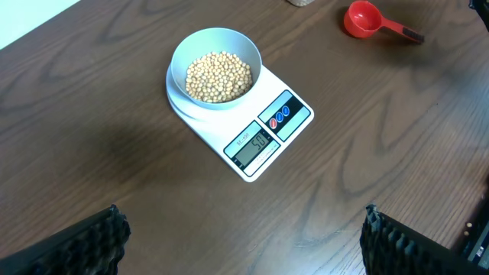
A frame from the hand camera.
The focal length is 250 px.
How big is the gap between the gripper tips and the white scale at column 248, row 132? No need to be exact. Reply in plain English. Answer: I estimate 27 centimetres.
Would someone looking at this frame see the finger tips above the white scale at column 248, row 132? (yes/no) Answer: No.
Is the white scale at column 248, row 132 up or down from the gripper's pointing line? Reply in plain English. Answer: Move the gripper down.
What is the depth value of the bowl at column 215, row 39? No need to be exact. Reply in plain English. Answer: The depth is 36 centimetres.
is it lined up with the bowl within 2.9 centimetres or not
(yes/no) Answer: No.
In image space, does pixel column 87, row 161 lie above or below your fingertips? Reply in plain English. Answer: In the 2D image, pixel column 87, row 161 is above the fingertips.
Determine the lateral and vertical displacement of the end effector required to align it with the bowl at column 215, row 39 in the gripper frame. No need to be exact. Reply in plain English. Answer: Shift 5 centimetres to the left and 4 centimetres up.
